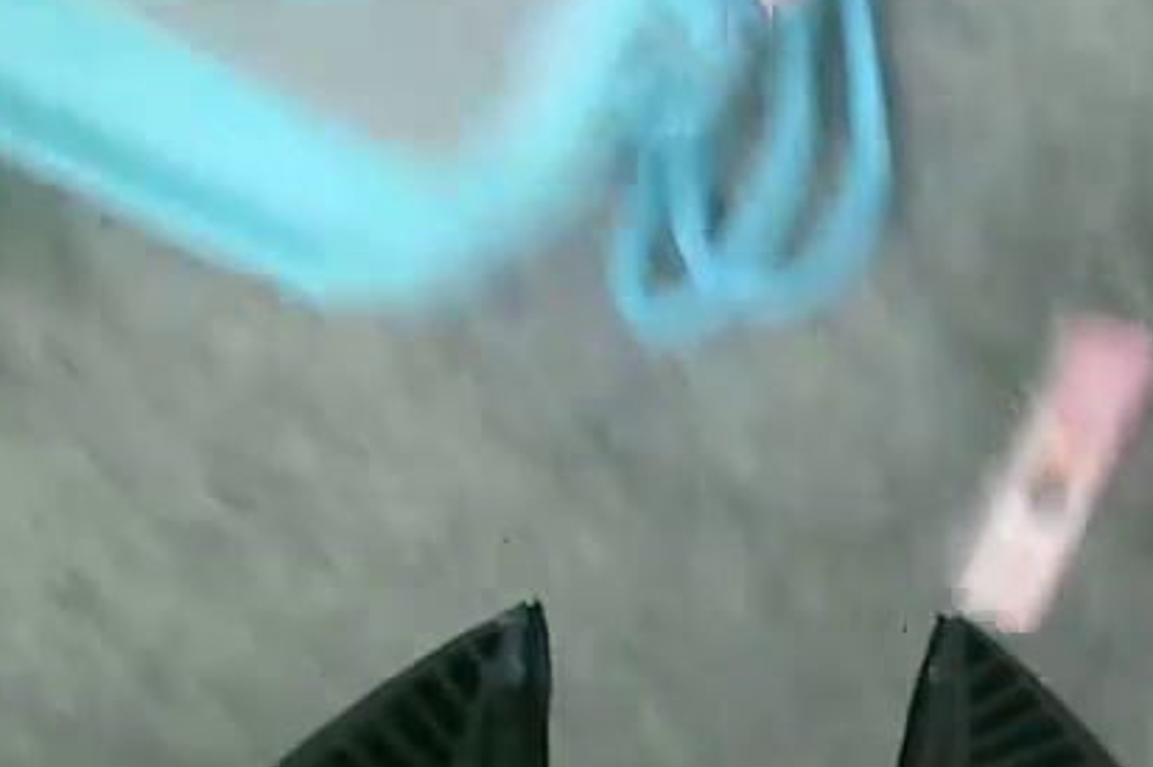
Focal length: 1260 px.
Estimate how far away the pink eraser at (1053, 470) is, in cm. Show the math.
Actual size ≈ 1.9 cm
Opposite edges: (1010, 451), (1097, 490)
Apparent size = √((1097 − 1010)² + (490 − 451)²) = 95 px
Depth = focal length × actual size / apparent size = 1260 × 1.9 / 95 = 25.2 cm
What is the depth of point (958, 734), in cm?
11.2
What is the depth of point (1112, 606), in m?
0.258
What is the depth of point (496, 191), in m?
0.230
